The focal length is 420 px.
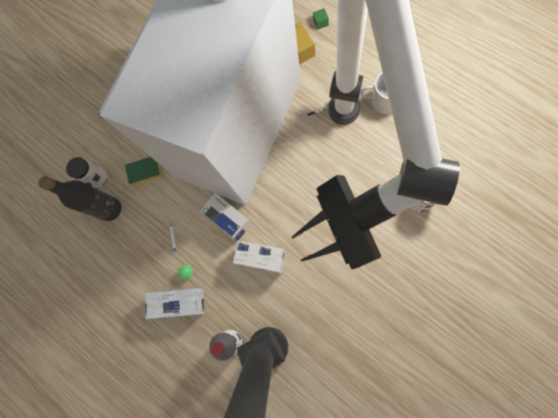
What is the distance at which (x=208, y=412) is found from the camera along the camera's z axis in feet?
3.651

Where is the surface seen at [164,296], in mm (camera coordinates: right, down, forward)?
(-304, 233, 1119)

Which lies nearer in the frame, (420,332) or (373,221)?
(373,221)

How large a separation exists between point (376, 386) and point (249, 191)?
0.620 metres

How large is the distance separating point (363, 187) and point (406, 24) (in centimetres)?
66.7

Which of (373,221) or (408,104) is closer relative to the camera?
(408,104)

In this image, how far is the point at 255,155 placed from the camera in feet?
3.679

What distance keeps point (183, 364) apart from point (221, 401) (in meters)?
0.142

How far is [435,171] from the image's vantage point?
611mm

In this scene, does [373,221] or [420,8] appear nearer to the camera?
[373,221]

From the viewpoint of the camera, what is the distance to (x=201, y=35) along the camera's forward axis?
0.837 m

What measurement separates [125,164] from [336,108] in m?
0.646

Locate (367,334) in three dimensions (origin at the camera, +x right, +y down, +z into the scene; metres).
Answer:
(0.235, 0.331, 1.111)

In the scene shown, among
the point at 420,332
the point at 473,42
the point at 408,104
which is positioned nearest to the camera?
the point at 408,104

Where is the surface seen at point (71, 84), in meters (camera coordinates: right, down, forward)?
(-0.674, -0.405, 1.365)

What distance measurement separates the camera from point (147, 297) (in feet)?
3.684

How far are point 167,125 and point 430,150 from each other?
1.582 ft

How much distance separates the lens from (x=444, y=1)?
50.57 inches

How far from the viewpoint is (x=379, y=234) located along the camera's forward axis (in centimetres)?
116.1

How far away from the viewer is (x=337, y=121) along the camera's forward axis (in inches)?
48.12

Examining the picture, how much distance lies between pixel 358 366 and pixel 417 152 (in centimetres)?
69.4

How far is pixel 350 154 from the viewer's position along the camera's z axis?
3.992 feet

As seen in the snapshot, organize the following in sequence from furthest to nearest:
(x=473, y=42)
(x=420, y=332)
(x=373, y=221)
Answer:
(x=473, y=42), (x=420, y=332), (x=373, y=221)
